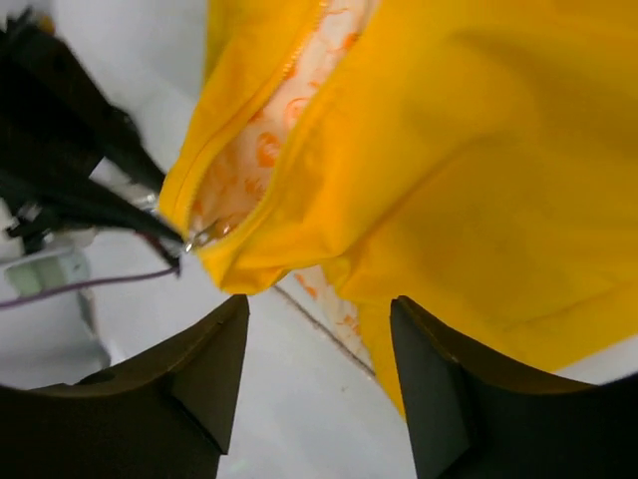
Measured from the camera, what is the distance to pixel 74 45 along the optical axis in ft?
1.859

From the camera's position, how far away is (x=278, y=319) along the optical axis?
1.409ft

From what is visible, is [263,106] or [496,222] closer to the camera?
[496,222]

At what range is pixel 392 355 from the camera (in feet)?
1.011

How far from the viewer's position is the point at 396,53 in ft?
0.759

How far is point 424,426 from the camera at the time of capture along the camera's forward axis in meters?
0.100

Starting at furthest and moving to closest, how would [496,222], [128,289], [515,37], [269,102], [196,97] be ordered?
[128,289], [196,97], [269,102], [496,222], [515,37]

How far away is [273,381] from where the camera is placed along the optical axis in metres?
0.476

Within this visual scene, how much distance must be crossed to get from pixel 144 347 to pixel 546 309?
29.59 inches

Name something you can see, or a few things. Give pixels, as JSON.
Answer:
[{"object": "purple cable", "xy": [80, 284]}]

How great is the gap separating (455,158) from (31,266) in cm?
84.6

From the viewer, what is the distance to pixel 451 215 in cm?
24.3

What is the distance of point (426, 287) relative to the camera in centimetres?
27.3

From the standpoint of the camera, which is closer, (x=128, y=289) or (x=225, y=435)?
(x=225, y=435)

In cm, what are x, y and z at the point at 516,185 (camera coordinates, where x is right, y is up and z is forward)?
(10.2, 3.2, 20.9)

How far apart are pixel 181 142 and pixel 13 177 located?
0.908 feet

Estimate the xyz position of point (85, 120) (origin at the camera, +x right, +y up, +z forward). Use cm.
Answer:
(-12.8, 6.6, 20.6)

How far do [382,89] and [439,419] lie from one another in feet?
0.672
